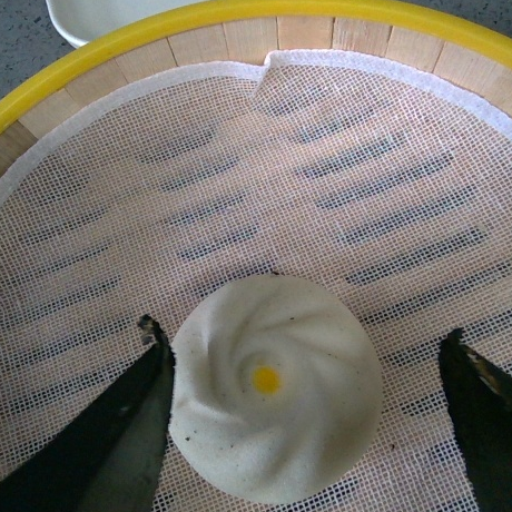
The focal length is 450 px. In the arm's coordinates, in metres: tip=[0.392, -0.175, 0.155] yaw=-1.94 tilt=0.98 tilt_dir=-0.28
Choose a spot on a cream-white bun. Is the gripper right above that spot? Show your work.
Cream-white bun: at (277, 394)
Where the gripper would land: (300, 352)
Gap right in the image ≈ -0.005 m
Gap up in the image ≈ -0.009 m
Image right, in the arm's axes = (cos(yaw), sin(yaw)) = (cos(-1.94), sin(-1.94)) = (-0.361, -0.933)
Image up, in the arm's axes = (-sin(yaw), cos(yaw)) = (0.933, -0.361)
Move = gap right · image right + gap up · image up = -0.005 · (-0.361, -0.933) + (-0.009) · (0.933, -0.361) = (-0.007, 0.008) m
Goal = tip + move = (0.392, -0.175) + (-0.007, 0.008) = (0.385, -0.167) m
Length of the move = √((-0.007)² + 0.008²) = 0.011 m
Lined up (within 0.02 m)? 0.011 < 0.02, so yes
